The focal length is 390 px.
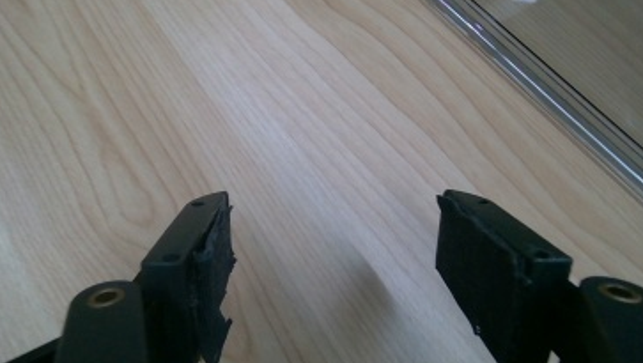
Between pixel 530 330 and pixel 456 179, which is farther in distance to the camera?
pixel 456 179

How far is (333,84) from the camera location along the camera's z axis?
0.507 feet

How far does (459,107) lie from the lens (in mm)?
162

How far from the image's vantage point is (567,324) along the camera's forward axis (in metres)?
0.07

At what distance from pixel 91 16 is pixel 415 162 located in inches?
5.40

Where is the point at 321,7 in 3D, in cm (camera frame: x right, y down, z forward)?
(0.0, -7.6, 17.1)

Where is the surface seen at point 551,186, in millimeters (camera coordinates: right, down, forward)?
(90, 2, 154)

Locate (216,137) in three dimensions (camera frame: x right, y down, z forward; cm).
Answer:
(-3.7, -1.6, 13.4)

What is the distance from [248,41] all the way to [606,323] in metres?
0.14

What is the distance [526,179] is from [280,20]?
0.389 ft

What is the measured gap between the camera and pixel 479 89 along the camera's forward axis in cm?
16.8

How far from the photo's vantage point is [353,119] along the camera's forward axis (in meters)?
0.15

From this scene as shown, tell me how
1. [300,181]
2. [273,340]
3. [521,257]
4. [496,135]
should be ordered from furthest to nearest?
[496,135] > [300,181] > [273,340] > [521,257]

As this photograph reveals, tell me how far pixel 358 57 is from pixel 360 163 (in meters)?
0.05

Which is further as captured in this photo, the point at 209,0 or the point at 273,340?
the point at 209,0

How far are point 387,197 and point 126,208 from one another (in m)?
0.09

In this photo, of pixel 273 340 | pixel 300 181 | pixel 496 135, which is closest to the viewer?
pixel 273 340

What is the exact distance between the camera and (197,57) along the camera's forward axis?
14.7 centimetres

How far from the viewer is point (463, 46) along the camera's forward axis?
0.18 m

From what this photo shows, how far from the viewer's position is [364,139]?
14.6 cm

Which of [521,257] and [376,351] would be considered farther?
[376,351]

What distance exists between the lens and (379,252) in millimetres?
129

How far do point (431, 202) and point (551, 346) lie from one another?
0.241 feet
